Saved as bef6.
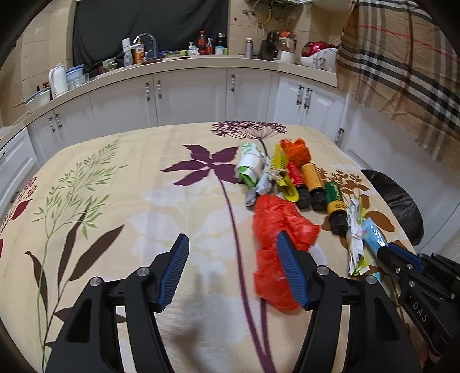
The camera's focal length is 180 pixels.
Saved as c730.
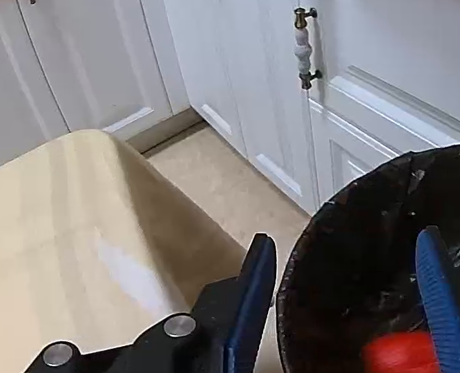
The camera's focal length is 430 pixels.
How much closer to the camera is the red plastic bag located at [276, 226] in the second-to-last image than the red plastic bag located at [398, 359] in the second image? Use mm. 137 mm
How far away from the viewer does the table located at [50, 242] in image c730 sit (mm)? approx. 223 mm
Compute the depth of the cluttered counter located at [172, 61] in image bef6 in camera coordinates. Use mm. approx. 732 mm
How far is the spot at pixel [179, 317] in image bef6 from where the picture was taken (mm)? approx. 107 mm
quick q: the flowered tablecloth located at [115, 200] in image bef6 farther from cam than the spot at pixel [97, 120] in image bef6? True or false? false
